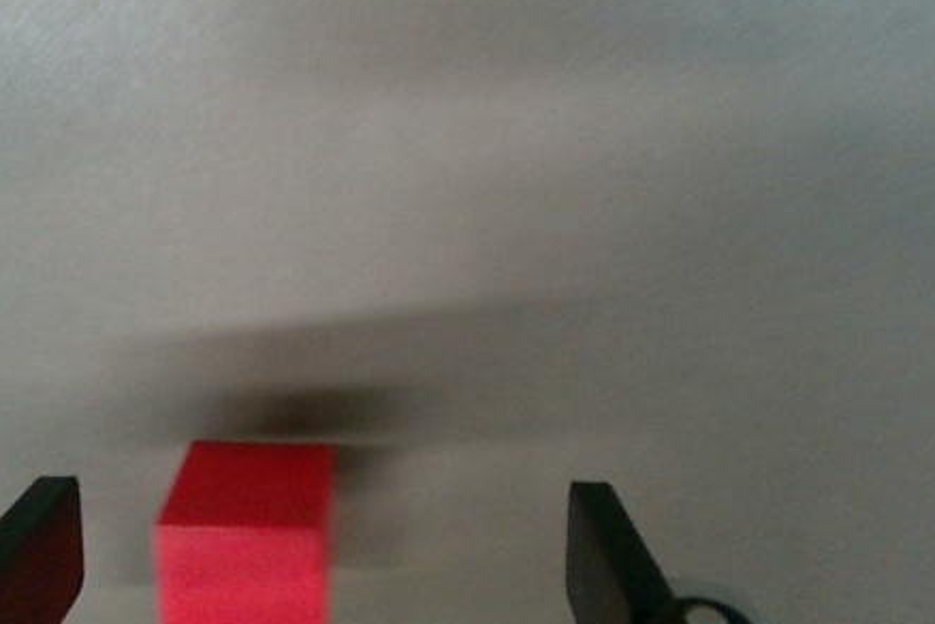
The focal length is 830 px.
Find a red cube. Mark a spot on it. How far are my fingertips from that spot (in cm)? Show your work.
Where the fingertips would meet: at (328, 533), depth ~ 16.4 cm
Red cube: at (242, 526), depth ~ 15.0 cm
Forward = object depth - fingertip depth = 15.0 - 16.4 = -1.4 cm
Right of the fingertips ~ -1.5 cm
Down from the fingertips ~ -0.7 cm
Straight-line distance = sqrt(forward**2 + right**2 + down**2) = sqrt((-1.4)**2 + (-1.5)**2 + (-0.7)**2) = 2.2 cm
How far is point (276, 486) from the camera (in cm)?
16.2
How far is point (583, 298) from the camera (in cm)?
17.4
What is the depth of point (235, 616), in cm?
15.3
